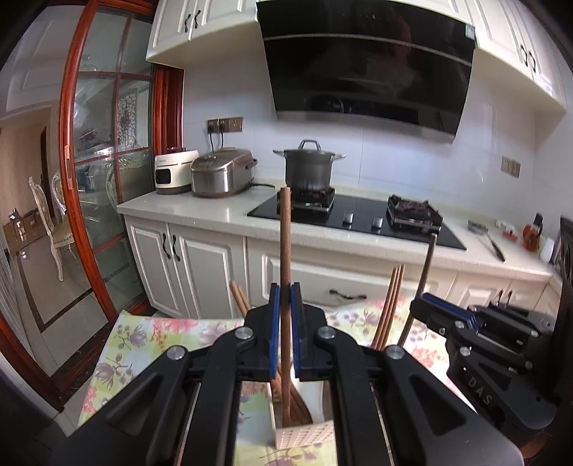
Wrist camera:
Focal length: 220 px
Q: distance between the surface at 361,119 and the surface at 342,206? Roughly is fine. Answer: about 50 cm
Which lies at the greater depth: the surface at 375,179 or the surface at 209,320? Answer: the surface at 375,179
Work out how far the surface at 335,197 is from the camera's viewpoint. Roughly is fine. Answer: about 105 cm
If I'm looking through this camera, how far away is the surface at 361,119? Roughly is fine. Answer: about 97 cm
